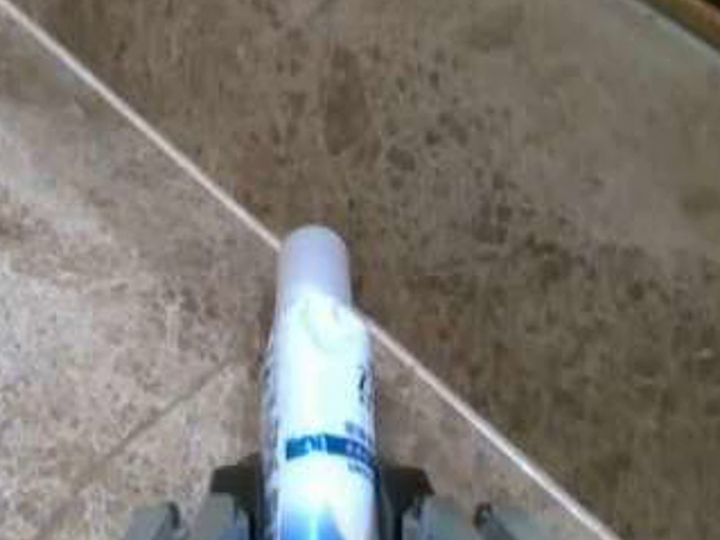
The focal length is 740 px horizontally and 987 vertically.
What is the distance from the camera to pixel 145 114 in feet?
1.011

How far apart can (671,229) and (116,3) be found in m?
0.219

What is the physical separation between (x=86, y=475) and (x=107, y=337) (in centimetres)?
4.2

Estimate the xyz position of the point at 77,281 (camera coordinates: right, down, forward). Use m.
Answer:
(-0.100, 0.003, 0.249)

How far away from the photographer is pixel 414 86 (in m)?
0.249

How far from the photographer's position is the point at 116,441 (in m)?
0.219

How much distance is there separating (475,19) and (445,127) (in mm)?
29

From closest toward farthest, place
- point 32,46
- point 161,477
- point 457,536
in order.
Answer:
1. point 457,536
2. point 161,477
3. point 32,46

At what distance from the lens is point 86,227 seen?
0.868 feet

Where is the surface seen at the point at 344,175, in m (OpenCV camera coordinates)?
(-0.007, -0.026, 0.272)

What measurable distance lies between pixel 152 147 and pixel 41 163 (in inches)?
1.84

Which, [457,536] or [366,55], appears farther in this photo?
[366,55]

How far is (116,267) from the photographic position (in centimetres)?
25.9

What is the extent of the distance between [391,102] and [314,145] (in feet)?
0.115

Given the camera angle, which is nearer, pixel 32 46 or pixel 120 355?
pixel 120 355

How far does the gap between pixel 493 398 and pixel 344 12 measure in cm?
11.6

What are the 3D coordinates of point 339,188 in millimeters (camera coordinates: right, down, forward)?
(-9, -23, 275)

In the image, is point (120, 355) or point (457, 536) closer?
point (457, 536)

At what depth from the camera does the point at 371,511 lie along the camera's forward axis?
192mm

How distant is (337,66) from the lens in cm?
25.9

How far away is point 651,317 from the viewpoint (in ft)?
0.777

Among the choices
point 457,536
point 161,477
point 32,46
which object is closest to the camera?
point 457,536

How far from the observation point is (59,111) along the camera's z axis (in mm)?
296
